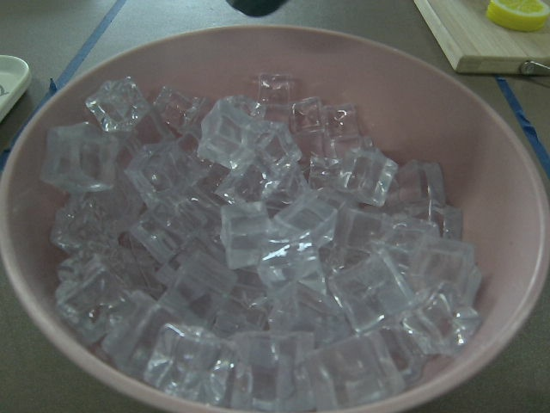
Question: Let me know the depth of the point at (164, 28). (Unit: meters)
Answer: The point at (164, 28) sits about 0.416 m away.

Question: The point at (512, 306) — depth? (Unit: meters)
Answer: 0.126 m or so.

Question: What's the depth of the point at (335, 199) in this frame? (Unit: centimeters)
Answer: About 20.1 cm.

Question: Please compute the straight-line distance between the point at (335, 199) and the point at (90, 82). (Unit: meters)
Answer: Straight line: 0.128 m.

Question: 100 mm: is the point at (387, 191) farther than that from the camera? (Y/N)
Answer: Y

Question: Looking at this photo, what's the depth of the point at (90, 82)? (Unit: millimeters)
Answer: Maybe 184 mm.

